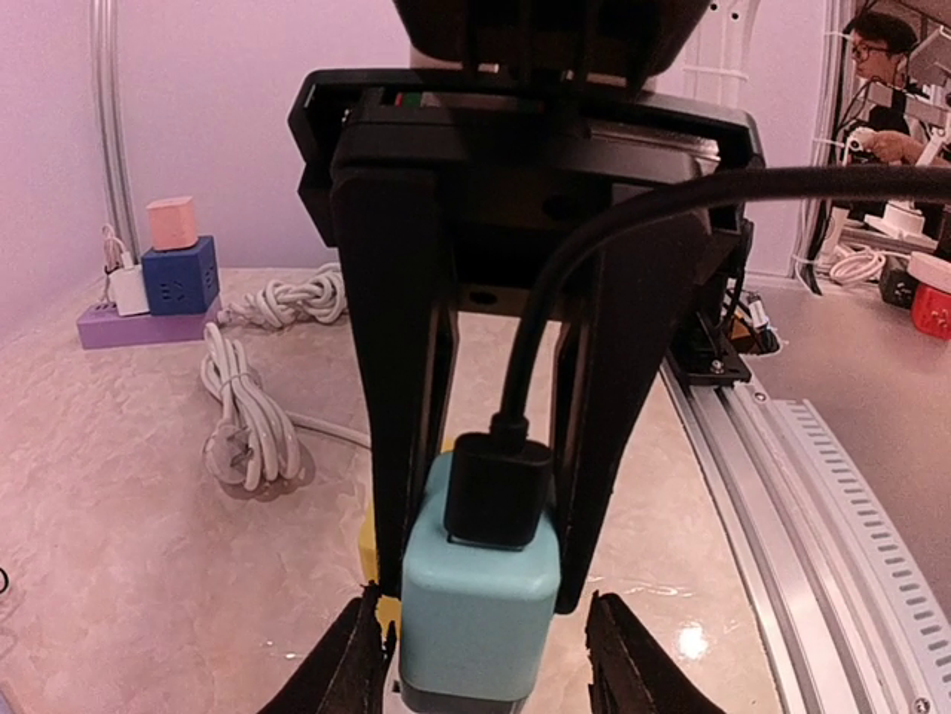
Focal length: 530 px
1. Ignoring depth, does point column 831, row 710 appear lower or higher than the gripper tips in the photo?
lower
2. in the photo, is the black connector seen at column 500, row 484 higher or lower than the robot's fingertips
higher
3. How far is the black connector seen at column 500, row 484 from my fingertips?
37 mm
